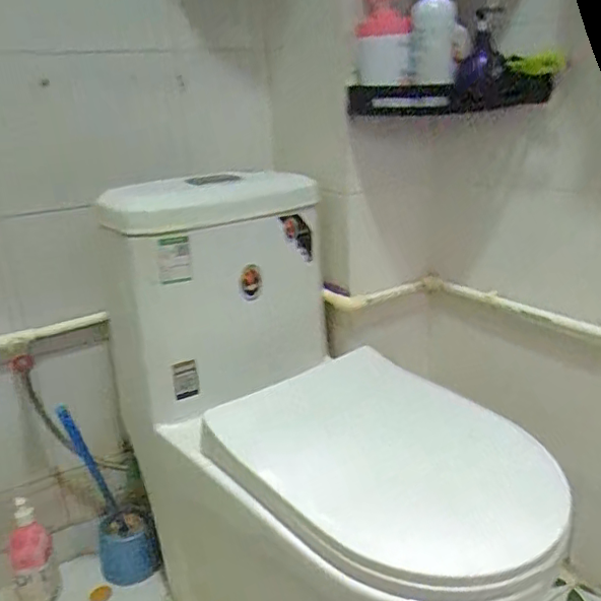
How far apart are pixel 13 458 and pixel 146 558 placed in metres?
0.317

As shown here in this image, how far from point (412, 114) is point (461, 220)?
251 mm

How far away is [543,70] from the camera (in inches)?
31.35

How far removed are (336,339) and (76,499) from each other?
60.2 cm

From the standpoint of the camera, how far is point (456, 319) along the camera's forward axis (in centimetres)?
104.5

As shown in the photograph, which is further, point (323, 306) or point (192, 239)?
point (323, 306)

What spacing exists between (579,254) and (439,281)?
9.67 inches

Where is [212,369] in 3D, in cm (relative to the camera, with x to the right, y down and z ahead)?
(-16.5, 12.9, 107.1)

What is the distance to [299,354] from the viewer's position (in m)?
1.068

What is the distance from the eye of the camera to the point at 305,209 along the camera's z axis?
923 mm

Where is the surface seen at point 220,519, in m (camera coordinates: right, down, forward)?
(-0.151, 0.415, 1.079)

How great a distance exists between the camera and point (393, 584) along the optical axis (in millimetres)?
582

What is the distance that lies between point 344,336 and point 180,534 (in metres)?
0.496

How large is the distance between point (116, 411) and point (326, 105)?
0.818 meters

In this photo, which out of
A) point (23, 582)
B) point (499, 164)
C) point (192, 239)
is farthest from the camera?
point (23, 582)

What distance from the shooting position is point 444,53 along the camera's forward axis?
0.839 meters

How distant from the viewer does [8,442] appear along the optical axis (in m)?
1.057

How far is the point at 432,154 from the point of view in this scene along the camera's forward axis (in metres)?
0.898

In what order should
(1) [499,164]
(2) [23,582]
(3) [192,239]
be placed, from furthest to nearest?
1. (2) [23,582]
2. (1) [499,164]
3. (3) [192,239]

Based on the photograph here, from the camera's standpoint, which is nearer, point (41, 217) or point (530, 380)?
point (41, 217)

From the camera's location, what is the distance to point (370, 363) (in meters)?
0.930

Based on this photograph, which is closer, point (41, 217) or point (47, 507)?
point (41, 217)

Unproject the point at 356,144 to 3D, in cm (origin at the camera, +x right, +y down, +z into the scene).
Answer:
(8.7, -24.1, 87.8)
